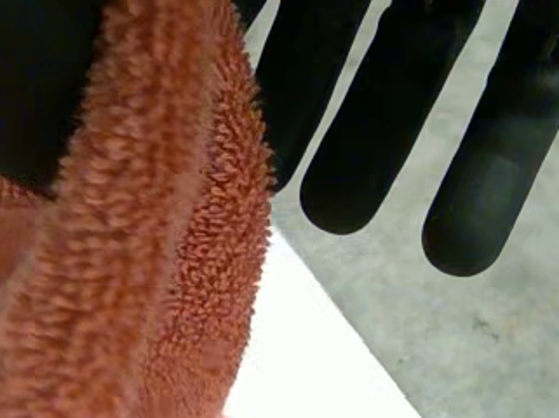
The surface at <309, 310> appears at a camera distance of 26 inches.
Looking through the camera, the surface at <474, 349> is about 26 inches away.
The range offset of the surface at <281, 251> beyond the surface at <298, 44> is 22 inches.
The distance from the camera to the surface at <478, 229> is 5 inches.
